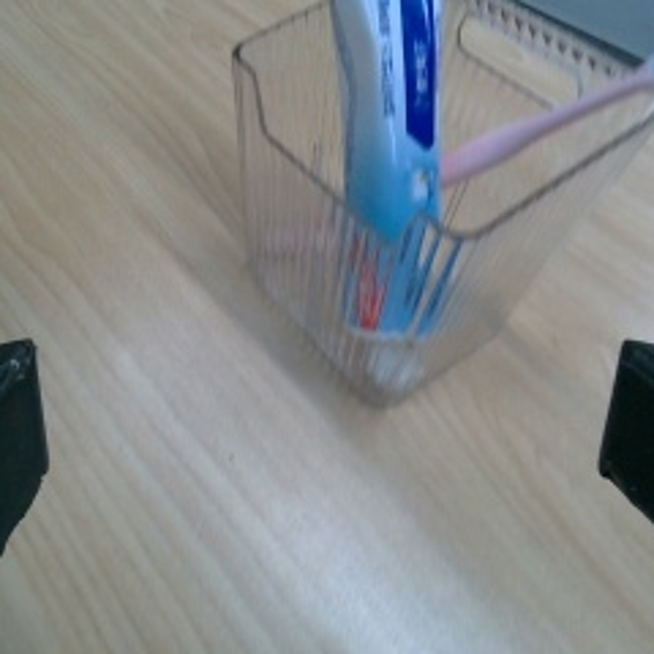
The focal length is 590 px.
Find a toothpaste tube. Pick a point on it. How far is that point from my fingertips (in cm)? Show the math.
Where the fingertips would meet: at (315, 361), depth ≈ 11.2 cm
Toothpaste tube: at (382, 28), depth ≈ 18.7 cm
Ahead = object depth - fingertip depth = 18.7 - 11.2 = 7.5 cm
Right of the fingertips ≈ 2.7 cm
Down from the fingertips ≈ -10.1 cm
Distance = √(ahead² + right² + down²) = √(7.5² + 2.7² + (-10.1)²) = 12.9 cm
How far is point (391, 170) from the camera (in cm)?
19.7
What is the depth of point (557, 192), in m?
0.18
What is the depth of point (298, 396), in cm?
24.4
